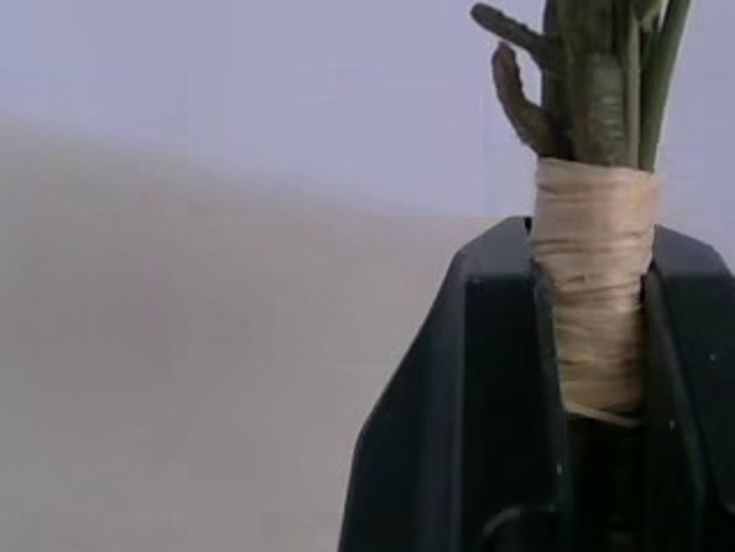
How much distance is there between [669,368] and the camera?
0.069 m

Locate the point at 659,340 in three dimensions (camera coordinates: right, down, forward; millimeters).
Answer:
(23, 5, 71)

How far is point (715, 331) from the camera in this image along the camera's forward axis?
0.071m

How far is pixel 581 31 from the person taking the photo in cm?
7.4

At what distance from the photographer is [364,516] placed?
6.6 centimetres

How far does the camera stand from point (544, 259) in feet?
0.263

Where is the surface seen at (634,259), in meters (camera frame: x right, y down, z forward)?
(0.023, -0.001, 0.077)

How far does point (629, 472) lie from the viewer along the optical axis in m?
0.074

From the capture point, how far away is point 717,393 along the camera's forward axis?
0.066 metres

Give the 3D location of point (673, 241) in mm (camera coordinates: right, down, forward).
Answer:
(28, -3, 81)

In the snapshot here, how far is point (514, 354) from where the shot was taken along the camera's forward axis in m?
0.071

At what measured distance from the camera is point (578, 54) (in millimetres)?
74
